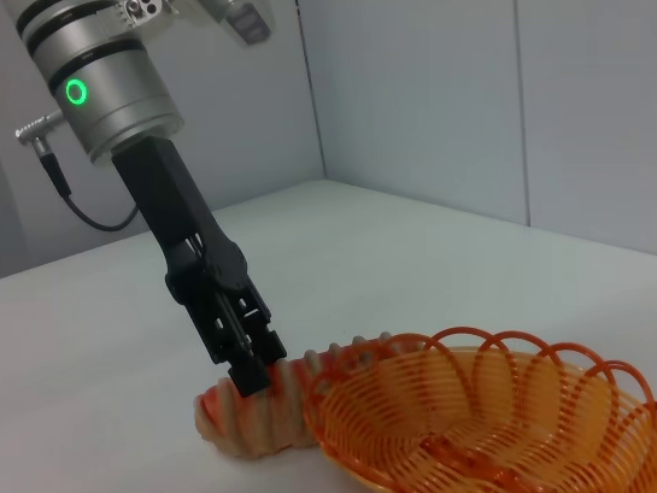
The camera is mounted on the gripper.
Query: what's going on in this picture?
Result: a black and silver robot gripper is reaching down to a long, ridged bread-like item beside an orange basket on a white surface.
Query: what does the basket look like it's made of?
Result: it looks like woven plastic strands.
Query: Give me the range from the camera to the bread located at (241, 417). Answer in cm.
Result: 41.7 cm
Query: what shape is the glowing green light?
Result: it's a small ring.
